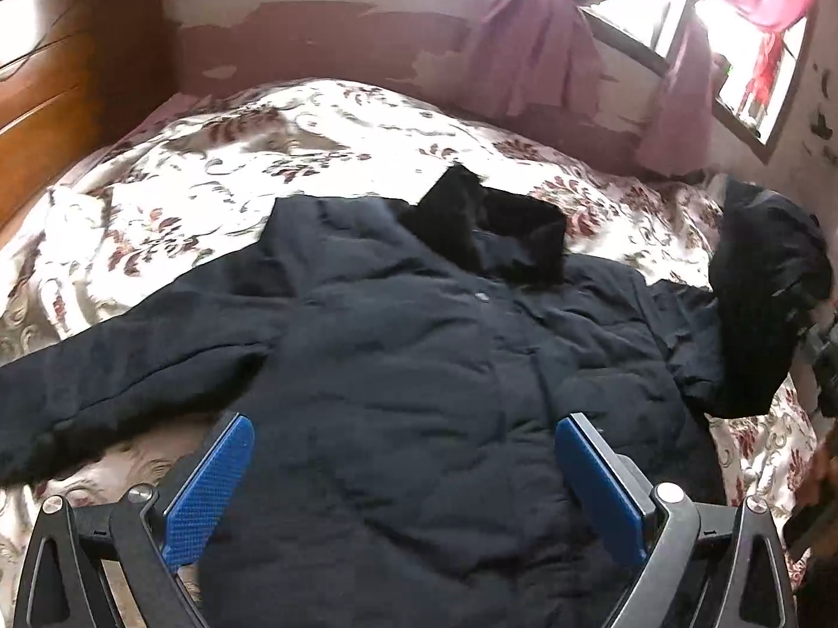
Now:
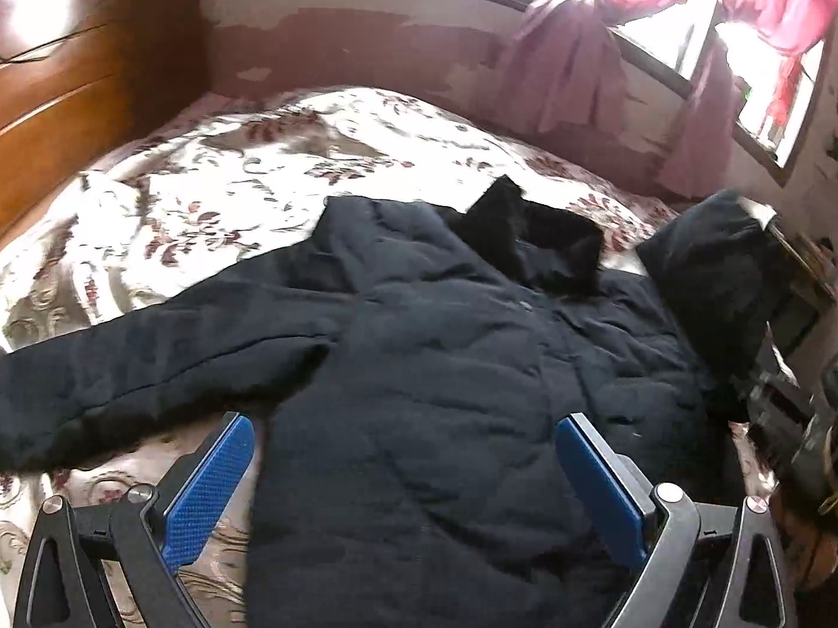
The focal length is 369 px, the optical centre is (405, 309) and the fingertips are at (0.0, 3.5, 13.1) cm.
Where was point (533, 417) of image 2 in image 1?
[482, 416]
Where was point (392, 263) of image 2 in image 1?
[337, 262]
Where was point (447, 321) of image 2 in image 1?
[391, 319]
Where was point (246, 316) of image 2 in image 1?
[191, 326]
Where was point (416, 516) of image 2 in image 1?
[351, 522]
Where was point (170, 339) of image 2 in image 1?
[126, 351]
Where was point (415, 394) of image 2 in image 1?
[352, 398]
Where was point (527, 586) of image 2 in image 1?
[470, 590]
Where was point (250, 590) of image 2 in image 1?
[200, 595]
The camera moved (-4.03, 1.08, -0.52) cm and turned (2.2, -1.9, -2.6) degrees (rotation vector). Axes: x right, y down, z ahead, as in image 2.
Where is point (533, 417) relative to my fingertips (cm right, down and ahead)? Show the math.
Match in image 1: (482, 416)
Lens distortion: too large to triangulate
Depth ≈ 28.1 cm
Right of the camera ≈ 10.5 cm
Down from the camera ≈ 8.9 cm
Offset = (right, down, depth) − fingertips = (10.5, 8.9, 28.1) − (0.0, 3.5, 13.1) = (10.5, 5.4, 15.0) cm
Between the fingers? no
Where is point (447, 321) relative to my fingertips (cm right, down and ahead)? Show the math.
Match in image 1: (391, 319)
Lens distortion: small
Without the rotation = (391, 319) rotated by (-2.2, 1.9, 2.6) degrees = (402, 333)
Disparity in x = 402 − 447 = -45 px
Pixels from centre = 402 − 405 = -3 px
Depth = (focal length × move right − pixels from centre × move ahead) ÷ disparity = (369 × (-4.03) − (-3) × (-0.52)) ÷ (-45) = (-1487.07 − 1.56) ÷ (-45) = -1488.63 ÷ (-45) = 33.1 cm
Right of the camera = (x − centre x) × depth ÷ focal length = (447 − 405) × 33.1 ÷ 369 = 3.8 cm
Down from the camera = (y − centre y) × depth ÷ focal length = (321 − 309) × 33.1 ÷ 369 = 1.1 cm
Offset = (right, down, depth) − fingertips = (3.8, 1.1, 33.1) − (0.0, 3.5, 13.1) = (3.8, -2.4, 20.0) cm
Between the fingers? no
